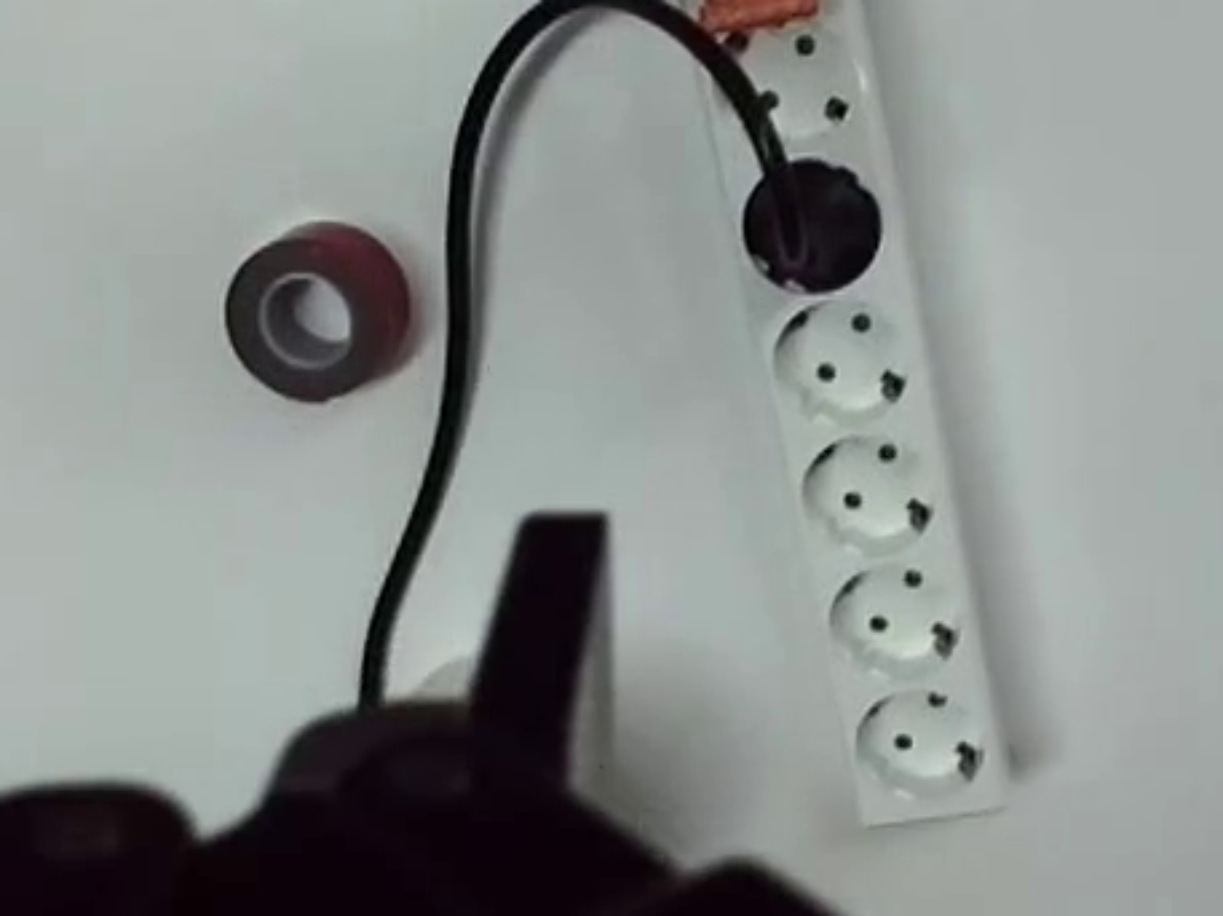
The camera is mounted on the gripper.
Operator: Please report the distance between the lens and the red-black tape roll at 335,258.
A. 59 cm
B. 30 cm
C. 117 cm
D. 15 cm
Robot: A
Operator: What's the actual width across the red-black tape roll at 335,258?
A. 6 cm
B. 11 cm
Robot: A
